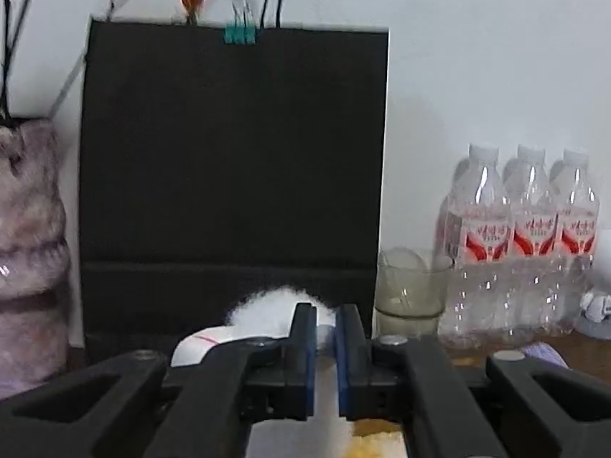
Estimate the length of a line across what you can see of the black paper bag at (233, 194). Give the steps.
Real size: about 24.8 cm
Edge pixels: (78, 189), (380, 199)
Size in pixels = sqrt((380 - 78)^2 + (199 - 189)^2) = 302 px
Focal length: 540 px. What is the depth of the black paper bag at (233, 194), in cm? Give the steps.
Depth = focal length * real size / size in pixels = 540 * 24.8 / 302 = 44.3 cm
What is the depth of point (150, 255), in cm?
42.0
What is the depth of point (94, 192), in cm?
40.3
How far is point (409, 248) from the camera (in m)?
0.591
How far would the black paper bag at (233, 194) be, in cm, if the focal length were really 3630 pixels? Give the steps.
Depth = focal length * real size / size in pixels = 3630 * 24.8 / 302 = 298.1 cm
